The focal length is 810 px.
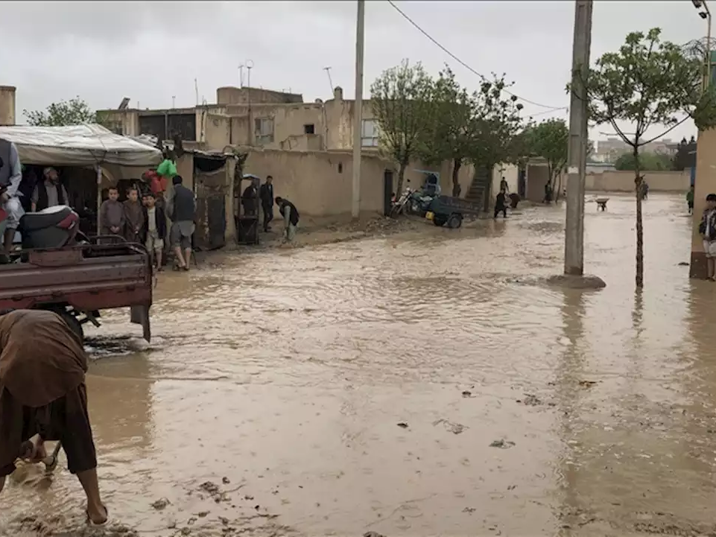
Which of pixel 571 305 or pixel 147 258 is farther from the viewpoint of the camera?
pixel 571 305

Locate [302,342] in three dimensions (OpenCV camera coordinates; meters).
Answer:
(-0.64, 0.86, 9.28)

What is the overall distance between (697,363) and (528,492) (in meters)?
4.43

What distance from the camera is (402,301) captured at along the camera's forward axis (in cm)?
1240

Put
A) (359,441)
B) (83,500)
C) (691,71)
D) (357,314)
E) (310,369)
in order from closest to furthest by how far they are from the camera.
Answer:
(83,500) < (359,441) < (310,369) < (357,314) < (691,71)

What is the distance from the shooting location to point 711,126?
44.5 feet

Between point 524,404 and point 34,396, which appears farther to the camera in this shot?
point 524,404

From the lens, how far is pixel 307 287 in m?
13.8

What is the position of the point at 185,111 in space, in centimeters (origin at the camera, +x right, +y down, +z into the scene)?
(-960, -874, 4445)

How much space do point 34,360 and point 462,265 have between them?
14120 mm

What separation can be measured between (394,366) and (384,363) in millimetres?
148

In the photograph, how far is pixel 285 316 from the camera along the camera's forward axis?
11.0 metres

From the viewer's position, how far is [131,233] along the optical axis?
1425 centimetres

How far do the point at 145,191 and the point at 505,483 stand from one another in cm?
1176

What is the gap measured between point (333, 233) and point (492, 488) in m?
20.3

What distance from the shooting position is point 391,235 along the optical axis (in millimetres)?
25333

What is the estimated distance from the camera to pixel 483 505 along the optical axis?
4.79 metres

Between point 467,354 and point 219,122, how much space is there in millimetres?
36859

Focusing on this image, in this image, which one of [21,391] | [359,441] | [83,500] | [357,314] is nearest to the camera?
[21,391]

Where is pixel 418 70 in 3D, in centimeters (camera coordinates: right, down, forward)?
(256, -845, 3461)

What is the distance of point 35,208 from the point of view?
45.9 feet

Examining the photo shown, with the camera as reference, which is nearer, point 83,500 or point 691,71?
point 83,500

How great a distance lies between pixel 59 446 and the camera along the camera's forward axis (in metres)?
4.99
